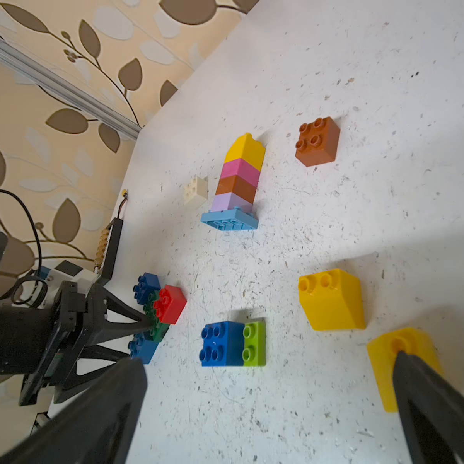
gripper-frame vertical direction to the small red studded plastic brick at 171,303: Down
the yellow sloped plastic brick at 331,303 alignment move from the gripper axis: Right 4.1 centimetres, down 2.5 centimetres
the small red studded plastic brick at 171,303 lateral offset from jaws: Left 11.2 centimetres
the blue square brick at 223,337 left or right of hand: Left
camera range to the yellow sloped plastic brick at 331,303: 16.3 centimetres
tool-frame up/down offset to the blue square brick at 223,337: Down 8.6 centimetres
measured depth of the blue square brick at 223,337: 21.7 centimetres
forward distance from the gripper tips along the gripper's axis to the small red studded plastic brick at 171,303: 17.6 centimetres
